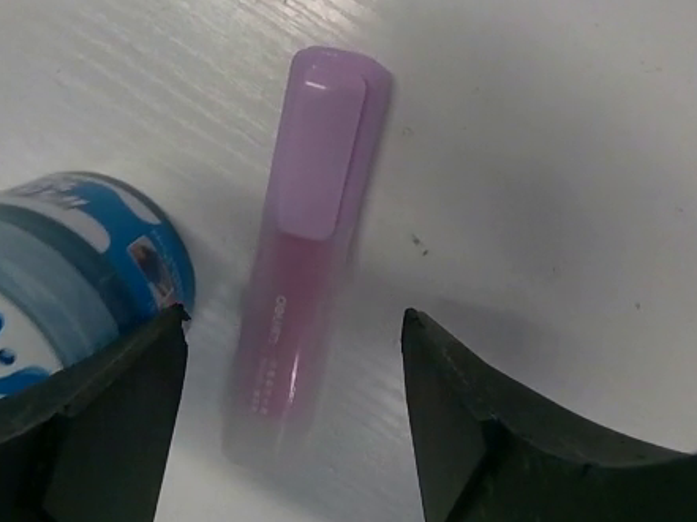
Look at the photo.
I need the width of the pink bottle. Close to 2.4 centimetres.
